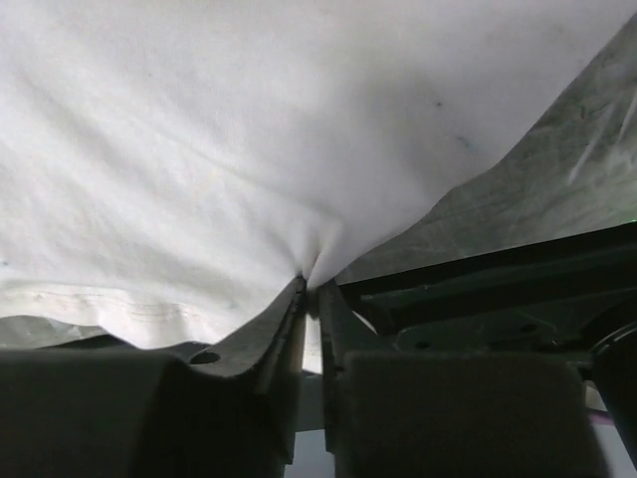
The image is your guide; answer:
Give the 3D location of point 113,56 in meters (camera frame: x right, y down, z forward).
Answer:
(-0.052, -0.044, 0.095)

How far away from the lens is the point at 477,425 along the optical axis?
0.030 metres

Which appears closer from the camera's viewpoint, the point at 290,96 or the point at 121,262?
the point at 290,96

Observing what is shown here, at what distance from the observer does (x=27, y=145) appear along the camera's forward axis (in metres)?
0.115

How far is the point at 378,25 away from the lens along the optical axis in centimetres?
8.8

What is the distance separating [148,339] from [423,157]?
136 millimetres

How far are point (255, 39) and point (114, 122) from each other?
4.8 centimetres

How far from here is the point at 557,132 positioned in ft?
0.339

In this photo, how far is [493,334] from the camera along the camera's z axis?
153 mm

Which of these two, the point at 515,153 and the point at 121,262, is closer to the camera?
the point at 515,153

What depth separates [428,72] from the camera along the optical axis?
9.4 cm

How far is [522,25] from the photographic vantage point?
0.085 meters

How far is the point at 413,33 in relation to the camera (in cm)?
8.9

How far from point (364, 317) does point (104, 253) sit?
0.333 feet

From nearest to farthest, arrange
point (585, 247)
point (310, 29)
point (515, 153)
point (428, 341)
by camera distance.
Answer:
1. point (310, 29)
2. point (515, 153)
3. point (585, 247)
4. point (428, 341)

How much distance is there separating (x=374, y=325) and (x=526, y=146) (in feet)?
0.294

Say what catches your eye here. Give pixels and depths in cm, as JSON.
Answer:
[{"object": "cloth", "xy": [199, 149], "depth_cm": 11.3}]

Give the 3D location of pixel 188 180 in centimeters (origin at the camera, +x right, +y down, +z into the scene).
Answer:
(-4.2, -1.7, 11.9)
